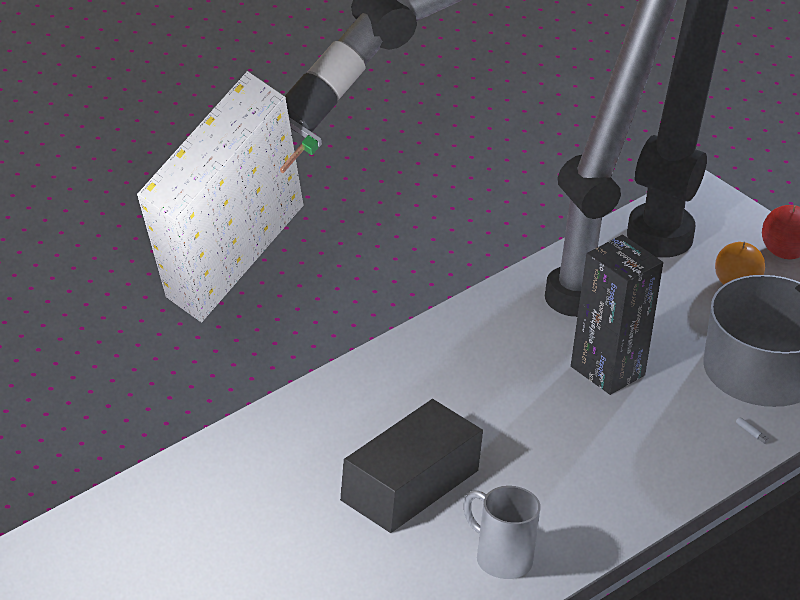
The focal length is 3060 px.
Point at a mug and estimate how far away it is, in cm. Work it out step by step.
Position in the image: (505, 530)
Opposite edges: (502, 486), (502, 578)
Apparent size = 578 - 486 = 92 px
True size ≈ 11.4 cm
Distance from the camera = focal length × true size / apparent size = 3060 × 11.4 / 92 = 379.2 cm
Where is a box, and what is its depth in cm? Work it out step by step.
Position in the image: (411, 465)
Opposite edges: (351, 507), (470, 422)
Apparent size = √((470 - 351)² + (507 - 422)²) = 146 px
True size ≈ 19.0 cm
Distance from the camera = focal length × true size / apparent size = 3060 × 19.0 / 146 = 398.2 cm
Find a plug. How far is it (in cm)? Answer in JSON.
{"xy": [752, 430], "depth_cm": 407.0}
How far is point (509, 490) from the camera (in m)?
3.821
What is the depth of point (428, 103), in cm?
605.2
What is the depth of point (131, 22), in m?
6.200
